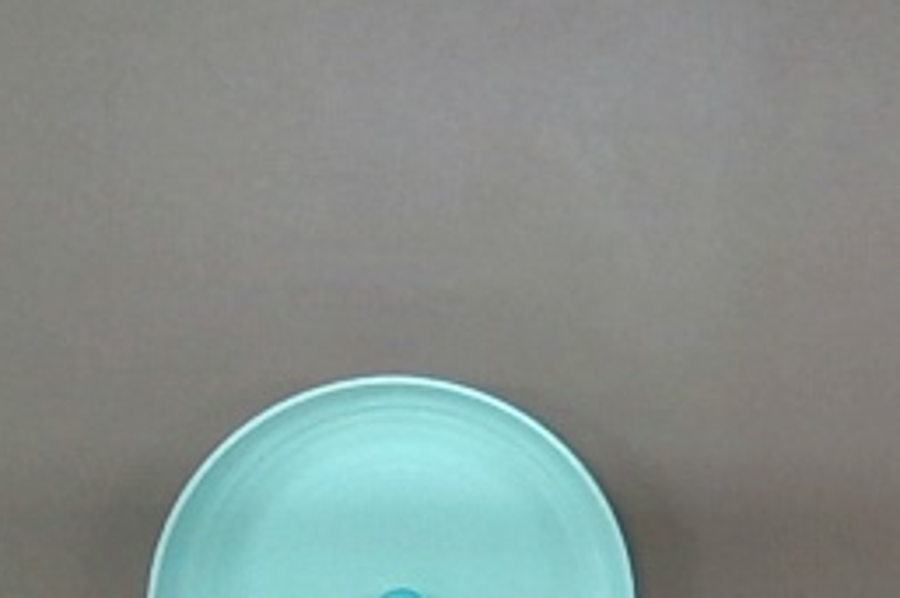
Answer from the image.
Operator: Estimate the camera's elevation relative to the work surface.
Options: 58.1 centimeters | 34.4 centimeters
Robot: 58.1 centimeters
